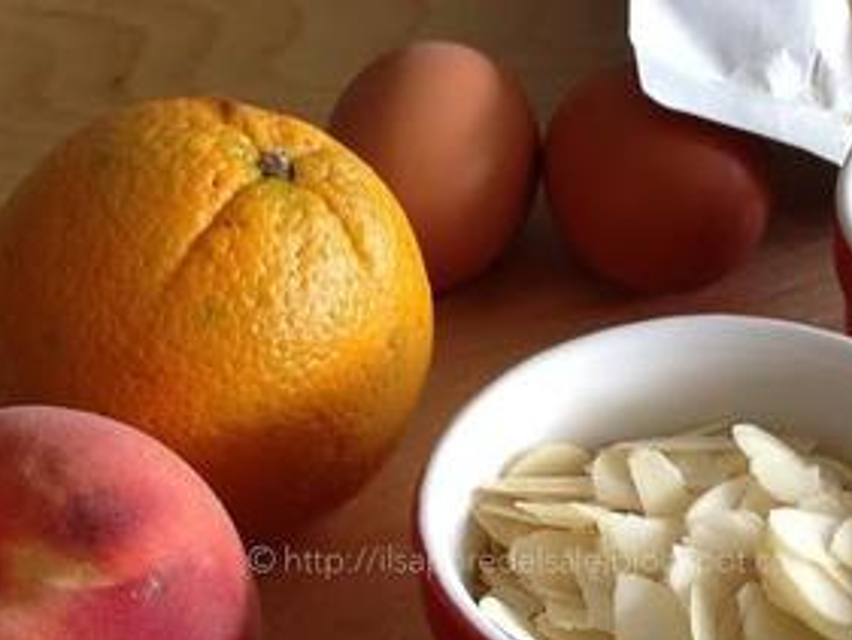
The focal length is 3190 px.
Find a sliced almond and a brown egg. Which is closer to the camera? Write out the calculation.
Sliced almond: pixel (541, 486), depth: about 52.6 cm
Brown egg: pixel (447, 150), depth: about 59.4 cm
Comparison: 52.6 < 59.4
Closer to the camera: sliced almond
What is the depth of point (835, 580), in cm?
50.8
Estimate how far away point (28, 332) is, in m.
0.52
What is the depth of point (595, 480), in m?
0.53
